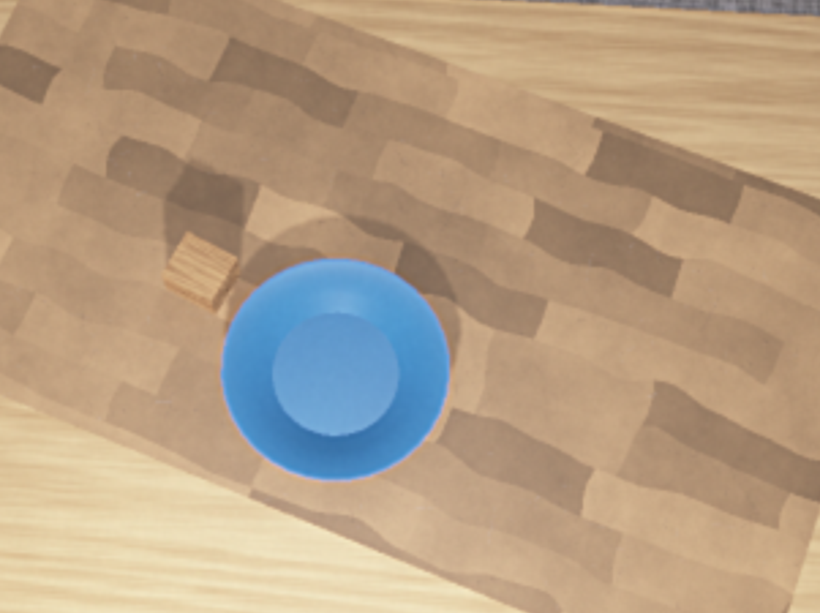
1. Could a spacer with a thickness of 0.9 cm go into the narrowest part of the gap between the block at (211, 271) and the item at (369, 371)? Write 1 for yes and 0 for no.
1
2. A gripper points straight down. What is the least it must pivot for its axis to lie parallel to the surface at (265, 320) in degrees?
62°.
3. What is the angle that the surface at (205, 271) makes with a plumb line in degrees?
89°.
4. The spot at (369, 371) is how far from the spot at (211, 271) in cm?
12.3 cm.
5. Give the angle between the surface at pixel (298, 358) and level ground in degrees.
0°.
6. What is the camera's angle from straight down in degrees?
16°.
